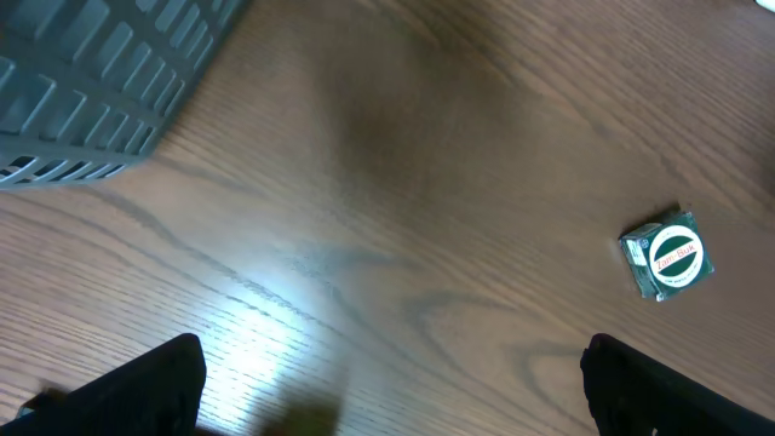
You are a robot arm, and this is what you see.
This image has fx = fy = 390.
distance, fingertips to the green packet near column 662, row 247 ... 35.4 centimetres.
